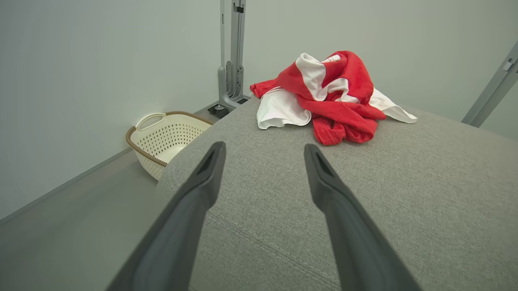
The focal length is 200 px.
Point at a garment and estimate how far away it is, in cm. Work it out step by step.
Location: (315, 84)
Edges: (331, 56), (335, 144)
Apparent size = √((335 − 331)² + (144 − 56)²) = 88 px
True size ≈ 13.3 cm
Depth = focal length × true size / apparent size = 200 × 13.3 / 88 = 30.2 cm
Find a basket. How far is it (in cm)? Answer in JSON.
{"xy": [157, 140], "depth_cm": 69.2}
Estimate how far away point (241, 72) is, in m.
0.977
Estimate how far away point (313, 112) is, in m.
0.320
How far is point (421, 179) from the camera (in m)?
0.250
